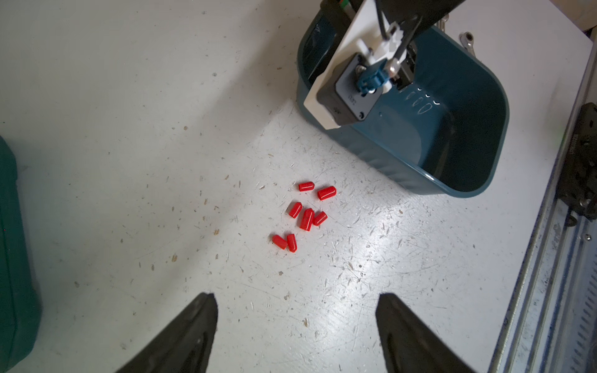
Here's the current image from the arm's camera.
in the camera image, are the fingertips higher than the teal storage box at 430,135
No.
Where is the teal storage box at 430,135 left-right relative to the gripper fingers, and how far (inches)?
About 7.4 in to the right.
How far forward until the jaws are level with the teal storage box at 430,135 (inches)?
I'd say 9.1 in.
